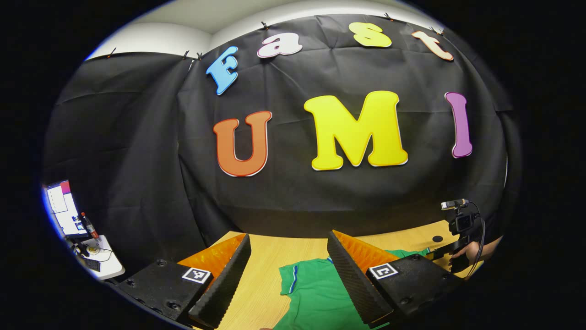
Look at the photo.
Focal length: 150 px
How far does point (282, 184) lie from the point of view of this shot?
Answer:
502 millimeters.
Depth estimate for point (401, 129), please.
Answer:
358 millimeters.
Need the closer of point (371, 126) and point (191, 95) to the camera.
Answer:
Point (371, 126).
Is point (293, 250) nearer to the point the photo was taken from than point (411, 182)? Yes or no?
Answer:
No.
Looking at this photo, what's the depth of point (181, 163)?
Answer:
567 millimeters.
Point (401, 129) to point (411, 182), how far?
Answer:
204 millimeters.
how far is it point (293, 250) to point (181, 163)
Answer:
668 millimeters.
